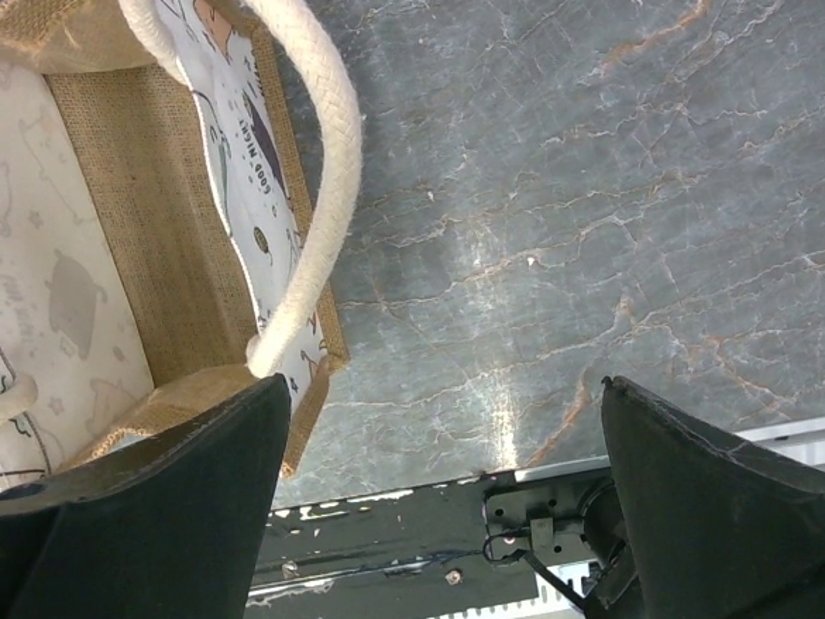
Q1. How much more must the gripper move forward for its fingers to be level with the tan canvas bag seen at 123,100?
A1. For the fingertips to be even with the tan canvas bag seen at 123,100, the arm must advance 234mm.

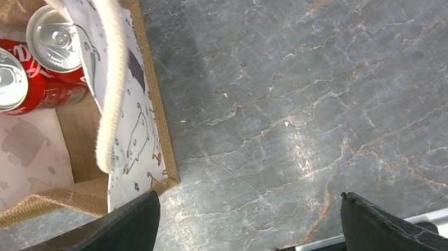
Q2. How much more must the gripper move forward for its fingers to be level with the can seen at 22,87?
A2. For the fingertips to be even with the can seen at 22,87, the arm must advance 141mm.

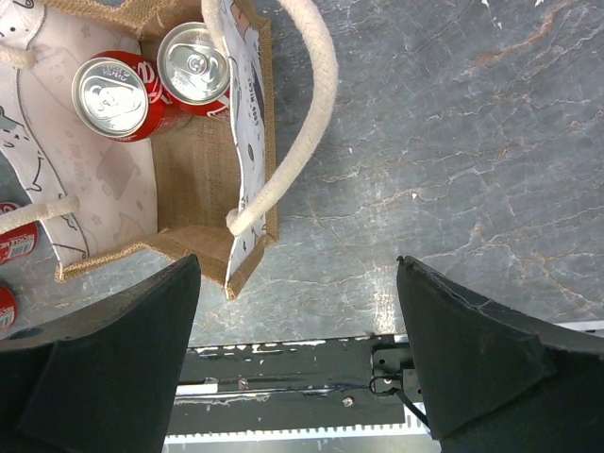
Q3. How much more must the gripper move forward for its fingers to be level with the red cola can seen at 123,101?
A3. For the fingertips to be even with the red cola can seen at 123,101, the arm must advance 152mm.

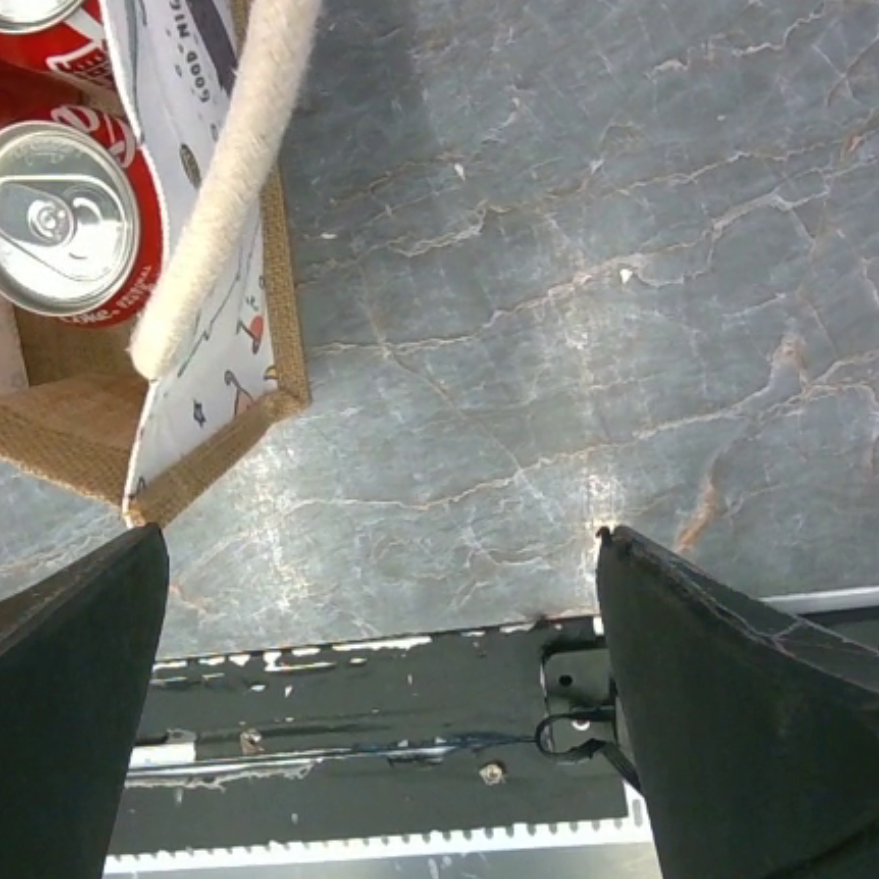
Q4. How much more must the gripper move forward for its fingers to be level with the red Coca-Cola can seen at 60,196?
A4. For the fingertips to be even with the red Coca-Cola can seen at 60,196, the arm must advance 120mm.

